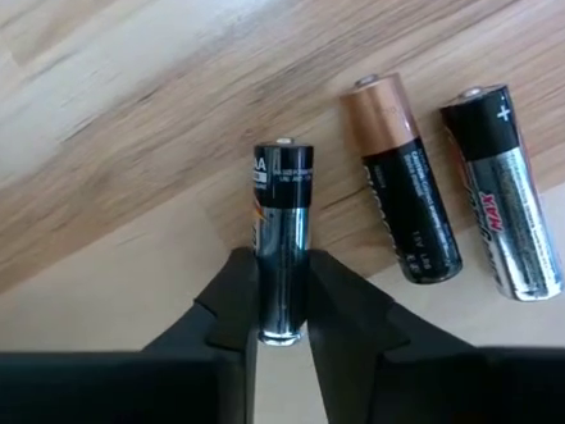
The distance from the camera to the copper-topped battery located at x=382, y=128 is 9 cm.
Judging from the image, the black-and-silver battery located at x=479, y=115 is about 5 cm long.
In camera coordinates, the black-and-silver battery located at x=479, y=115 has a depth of 9 cm.
